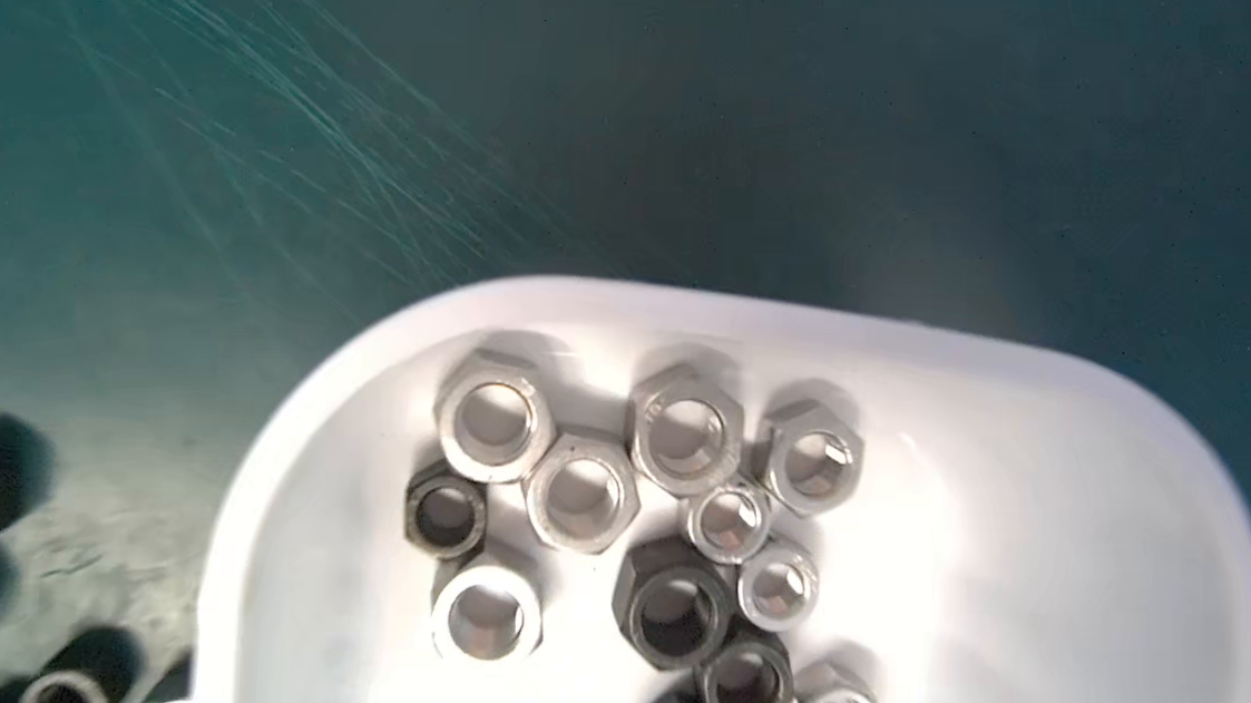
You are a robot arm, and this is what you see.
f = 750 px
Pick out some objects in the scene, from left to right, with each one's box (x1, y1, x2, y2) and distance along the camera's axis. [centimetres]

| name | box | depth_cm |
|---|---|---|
| silver hex nut | [403, 462, 487, 560] | 16.4 |
| silver hex nut | [430, 544, 544, 667] | 16.7 |
| silver hex nut | [436, 351, 556, 484] | 16.1 |
| silver hex nut | [525, 429, 639, 554] | 16.6 |
| black hex nut | [614, 537, 737, 671] | 17.2 |
| silver hex nut | [629, 364, 745, 497] | 16.7 |
| silver hex nut | [682, 478, 774, 565] | 17.1 |
| silver hex nut | [736, 538, 819, 633] | 17.6 |
| silver hex nut | [762, 400, 864, 516] | 17.3 |

